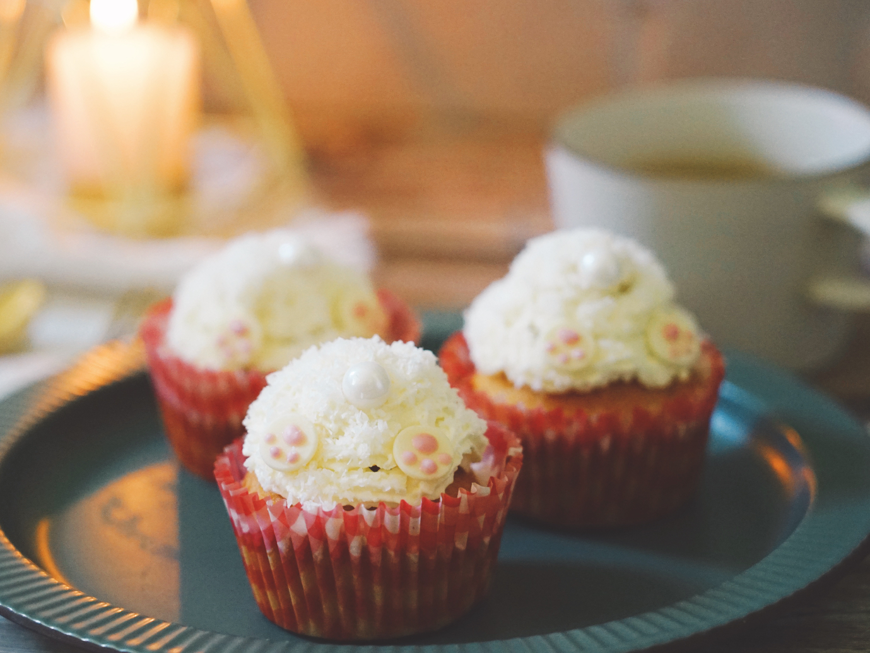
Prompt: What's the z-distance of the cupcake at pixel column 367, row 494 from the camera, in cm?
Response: 36.6 centimetres.

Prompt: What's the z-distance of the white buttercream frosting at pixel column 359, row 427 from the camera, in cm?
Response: 36.9 centimetres.

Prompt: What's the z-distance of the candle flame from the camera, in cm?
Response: 58.5 centimetres.

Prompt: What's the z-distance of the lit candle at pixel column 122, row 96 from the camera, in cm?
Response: 61.7 centimetres.

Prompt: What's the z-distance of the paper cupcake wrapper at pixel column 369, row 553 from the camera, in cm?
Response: 36.6 centimetres.

